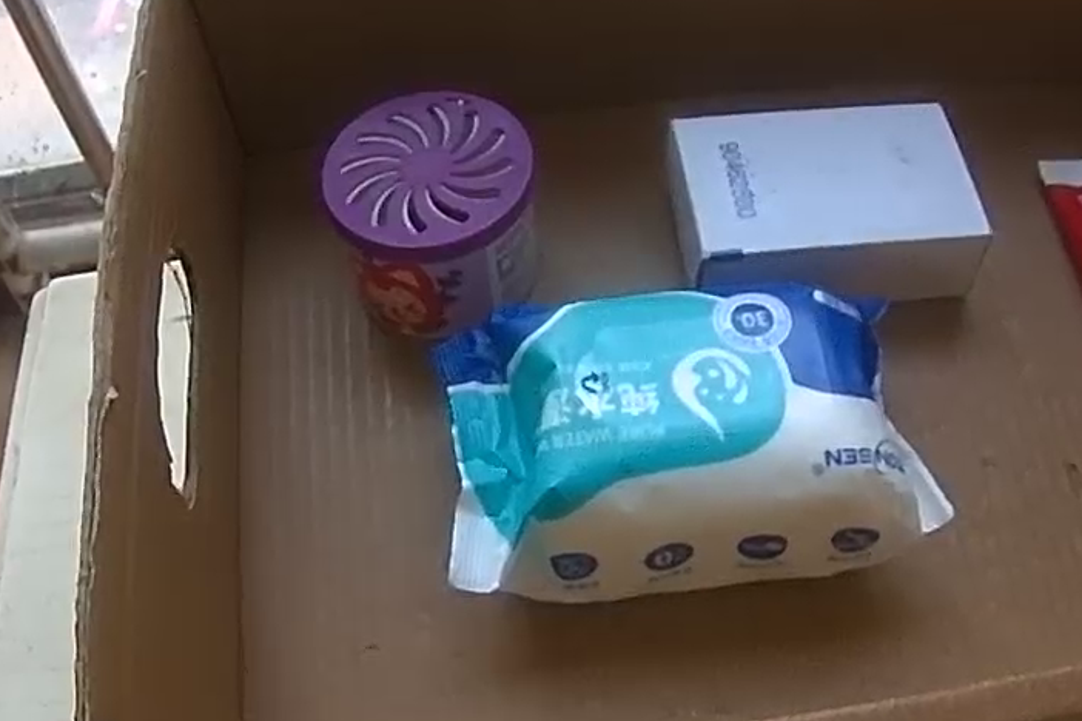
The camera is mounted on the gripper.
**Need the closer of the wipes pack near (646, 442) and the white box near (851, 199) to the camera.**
The wipes pack, it seems.

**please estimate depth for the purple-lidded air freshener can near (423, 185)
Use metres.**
0.321 m or so.

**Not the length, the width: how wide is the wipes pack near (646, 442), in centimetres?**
Looks like 7.7 cm.

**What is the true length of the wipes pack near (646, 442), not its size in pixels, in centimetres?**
Roughly 10.7 cm at its longest.

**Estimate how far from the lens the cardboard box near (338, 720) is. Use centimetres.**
30.3 cm from the camera.

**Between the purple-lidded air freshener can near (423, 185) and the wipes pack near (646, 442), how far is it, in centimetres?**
Looks like 10.8 cm.

